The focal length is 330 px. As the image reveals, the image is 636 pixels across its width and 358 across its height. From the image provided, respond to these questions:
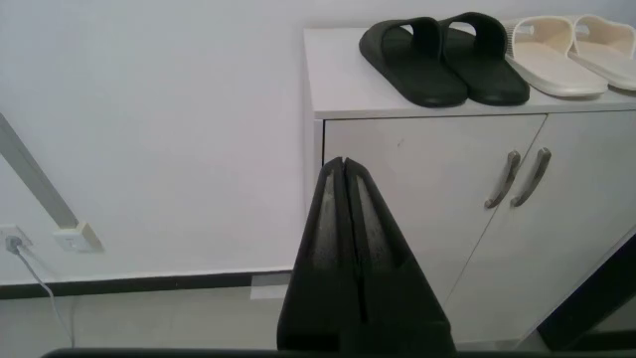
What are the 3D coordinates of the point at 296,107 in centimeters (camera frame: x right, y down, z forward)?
(-3.3, -13.5, 59.2)

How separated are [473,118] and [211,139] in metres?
0.469

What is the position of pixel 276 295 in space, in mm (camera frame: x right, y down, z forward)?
(-108, 323, 920)

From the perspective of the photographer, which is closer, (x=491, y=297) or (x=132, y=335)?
(x=491, y=297)

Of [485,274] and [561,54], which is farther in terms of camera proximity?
[485,274]

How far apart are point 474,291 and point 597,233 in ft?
0.677

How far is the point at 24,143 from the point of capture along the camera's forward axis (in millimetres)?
601

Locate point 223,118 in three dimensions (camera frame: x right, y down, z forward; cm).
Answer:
(-17.0, -11.7, 60.2)

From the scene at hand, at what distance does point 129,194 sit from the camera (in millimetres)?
696

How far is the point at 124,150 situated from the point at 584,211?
2.540 ft

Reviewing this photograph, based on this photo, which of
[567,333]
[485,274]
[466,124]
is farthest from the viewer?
[567,333]

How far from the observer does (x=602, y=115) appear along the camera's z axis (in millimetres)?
348

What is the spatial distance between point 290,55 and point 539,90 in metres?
0.358

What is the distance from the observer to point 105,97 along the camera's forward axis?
558 millimetres

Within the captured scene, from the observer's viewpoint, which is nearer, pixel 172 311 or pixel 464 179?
pixel 464 179

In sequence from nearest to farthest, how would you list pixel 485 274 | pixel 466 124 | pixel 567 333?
pixel 466 124, pixel 485 274, pixel 567 333

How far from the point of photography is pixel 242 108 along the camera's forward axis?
592mm

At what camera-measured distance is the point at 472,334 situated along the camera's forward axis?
2.354ft

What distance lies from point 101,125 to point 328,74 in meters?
0.466

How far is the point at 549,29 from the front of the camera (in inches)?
15.46

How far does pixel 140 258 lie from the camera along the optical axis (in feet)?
2.730

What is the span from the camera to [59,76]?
53.0 centimetres

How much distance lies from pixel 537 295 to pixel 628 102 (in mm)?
404
